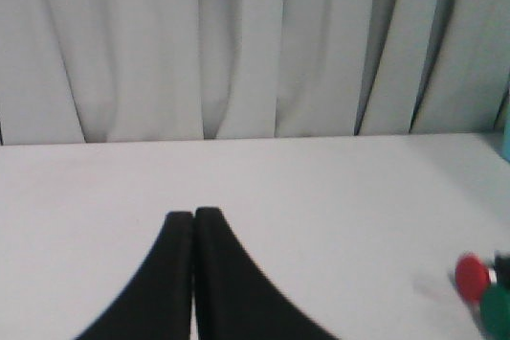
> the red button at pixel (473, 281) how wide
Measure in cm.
It's about 2.8 cm across.
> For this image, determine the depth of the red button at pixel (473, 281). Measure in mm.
About 378 mm.
